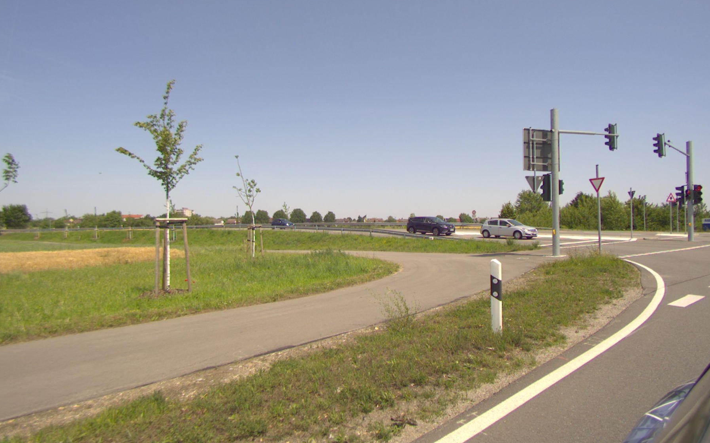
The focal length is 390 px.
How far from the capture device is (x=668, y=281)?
31.1ft

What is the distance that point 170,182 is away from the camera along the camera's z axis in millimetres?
9324

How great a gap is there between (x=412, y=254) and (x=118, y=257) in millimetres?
14692

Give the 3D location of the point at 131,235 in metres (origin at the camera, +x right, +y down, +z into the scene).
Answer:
(-37.93, 2.24, 65.49)

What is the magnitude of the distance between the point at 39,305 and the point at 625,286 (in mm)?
12451

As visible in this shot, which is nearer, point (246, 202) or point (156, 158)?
point (156, 158)

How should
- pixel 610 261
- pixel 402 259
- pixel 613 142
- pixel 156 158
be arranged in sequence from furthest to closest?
pixel 613 142 > pixel 402 259 > pixel 610 261 > pixel 156 158

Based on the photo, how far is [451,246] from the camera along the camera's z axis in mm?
23184

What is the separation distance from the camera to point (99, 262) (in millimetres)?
18263

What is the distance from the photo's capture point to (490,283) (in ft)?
34.1

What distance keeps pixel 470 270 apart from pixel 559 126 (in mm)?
8178

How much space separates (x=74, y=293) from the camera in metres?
10.2

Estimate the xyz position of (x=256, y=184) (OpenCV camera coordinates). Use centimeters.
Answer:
(-500, -180, 1971)

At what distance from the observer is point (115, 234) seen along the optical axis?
70.3 meters

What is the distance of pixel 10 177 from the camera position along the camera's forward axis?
42.9ft

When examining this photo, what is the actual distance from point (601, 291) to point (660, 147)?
20.0 meters

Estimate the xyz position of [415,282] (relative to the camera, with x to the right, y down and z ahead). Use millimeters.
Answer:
(1664, 1619, 10859)

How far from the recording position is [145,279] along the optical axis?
1298 centimetres

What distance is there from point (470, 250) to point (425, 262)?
5.48 m

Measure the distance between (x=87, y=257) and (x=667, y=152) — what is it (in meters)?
31.4

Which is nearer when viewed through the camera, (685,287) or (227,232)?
(685,287)

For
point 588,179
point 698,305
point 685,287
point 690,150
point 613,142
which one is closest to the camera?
point 698,305

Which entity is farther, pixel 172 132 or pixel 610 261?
pixel 610 261
